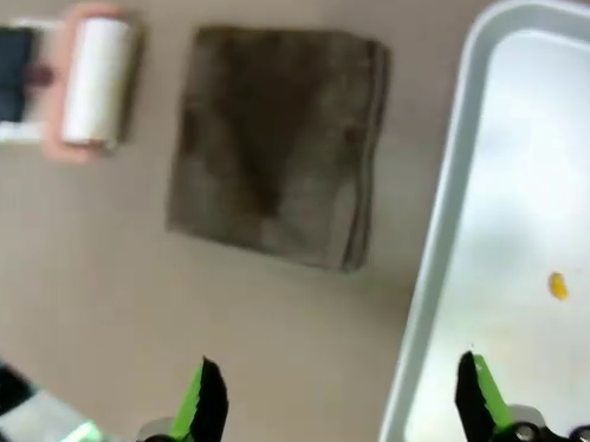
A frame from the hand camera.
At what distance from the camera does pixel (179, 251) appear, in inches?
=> 14.1 inches.
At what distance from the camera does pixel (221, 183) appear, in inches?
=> 12.7 inches.
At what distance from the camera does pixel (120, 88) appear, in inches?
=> 13.4 inches.
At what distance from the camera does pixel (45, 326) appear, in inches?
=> 17.9 inches.
